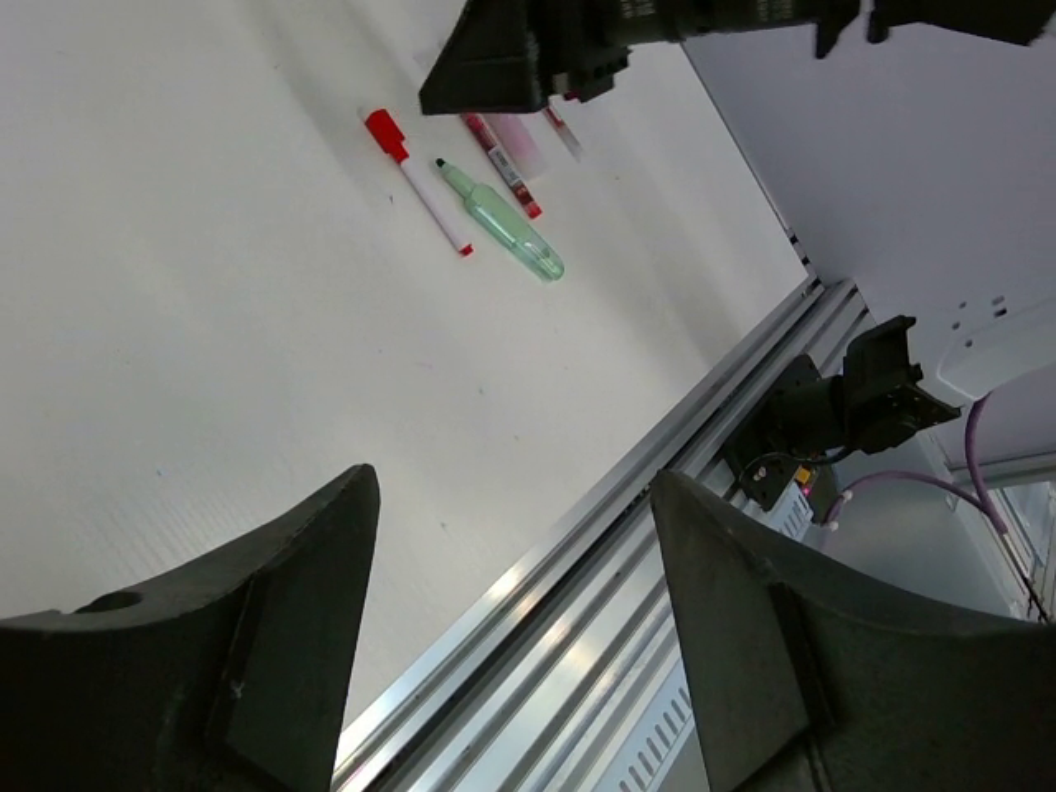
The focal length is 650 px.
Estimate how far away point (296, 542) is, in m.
0.10
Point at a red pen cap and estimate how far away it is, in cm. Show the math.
Position in the image: (380, 122)
Edge pixels: (373, 113), (404, 159)
Apparent size = √((404 − 373)² + (159 − 113)²) = 55 px
Physical size ≈ 3.4 cm
Depth = focal length × physical size / apparent size = 650 × 3.4 / 55 = 40.2 cm
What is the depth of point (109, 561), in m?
0.27
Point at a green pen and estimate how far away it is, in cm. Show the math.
Position in the image: (485, 205)
Edge pixels: (436, 160), (562, 277)
Apparent size = √((562 − 436)² + (277 − 160)²) = 172 px
Physical size ≈ 11.9 cm
Depth = focal length × physical size / apparent size = 650 × 11.9 / 172 = 45.0 cm
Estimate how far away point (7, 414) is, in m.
0.26
